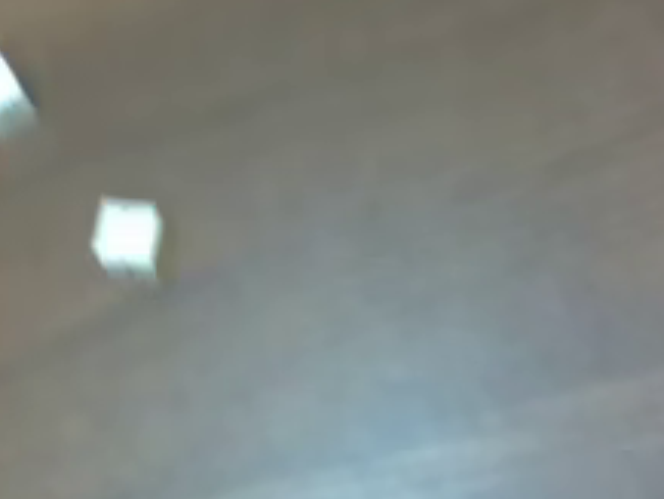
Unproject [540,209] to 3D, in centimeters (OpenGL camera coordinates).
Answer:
(9.6, 2.0, -51.3)

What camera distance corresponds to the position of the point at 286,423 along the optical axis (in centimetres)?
48.4

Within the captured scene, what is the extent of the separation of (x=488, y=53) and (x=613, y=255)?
126mm

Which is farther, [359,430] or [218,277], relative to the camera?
[218,277]

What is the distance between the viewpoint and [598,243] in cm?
50.3

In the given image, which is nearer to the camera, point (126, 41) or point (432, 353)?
point (432, 353)

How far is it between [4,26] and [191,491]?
31.6cm

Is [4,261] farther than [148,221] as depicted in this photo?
Yes

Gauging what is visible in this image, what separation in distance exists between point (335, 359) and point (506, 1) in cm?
21.7

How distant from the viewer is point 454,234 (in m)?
0.512

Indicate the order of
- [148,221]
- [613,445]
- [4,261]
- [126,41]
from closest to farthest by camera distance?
[613,445] < [148,221] < [4,261] < [126,41]

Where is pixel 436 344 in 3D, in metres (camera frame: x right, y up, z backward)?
(0.046, -0.044, -0.492)

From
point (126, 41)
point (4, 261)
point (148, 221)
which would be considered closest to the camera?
point (148, 221)

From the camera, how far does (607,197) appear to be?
512 millimetres

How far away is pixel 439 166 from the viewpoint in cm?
52.7

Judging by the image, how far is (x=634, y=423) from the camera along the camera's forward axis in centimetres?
47.0

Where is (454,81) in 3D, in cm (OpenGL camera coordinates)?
(6.1, 8.8, -54.5)

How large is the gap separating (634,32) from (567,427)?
0.680ft

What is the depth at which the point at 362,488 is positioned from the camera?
1.539 ft

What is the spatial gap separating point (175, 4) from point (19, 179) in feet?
0.463

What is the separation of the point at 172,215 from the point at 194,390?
0.098 m

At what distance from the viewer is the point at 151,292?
1.694ft

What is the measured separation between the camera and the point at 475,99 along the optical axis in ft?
1.771
